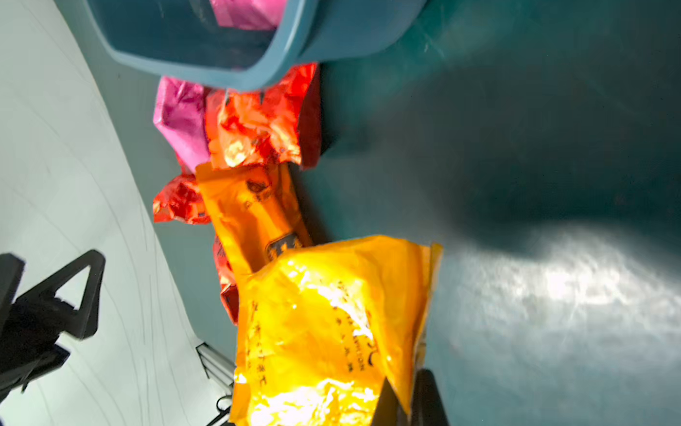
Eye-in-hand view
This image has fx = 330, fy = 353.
(1) Depth estimate for the point at x=377, y=400, please. Answer in cm.
Solution: 8.5
(2) Tell me which of the point at x=532, y=238 and the point at x=205, y=277 is more distant from the lens.
Solution: point at x=205, y=277
(3) Range to the point at x=553, y=321, in cm?
Solution: 11.6
(4) How far is the point at x=205, y=277 to the point at x=532, y=238, in cm?
Solution: 45.9
(5) Is the point at x=8, y=110 in excess of 30 cm from the lens? (Y/N)
Solution: Y
(6) is the point at x=657, y=340 closer than 20 cm to the camera
(Y/N)
Solution: Y
(7) Based on this photo, what's the distance between the point at x=553, y=321 and the point at x=377, y=400, in cm?
Solution: 8.0
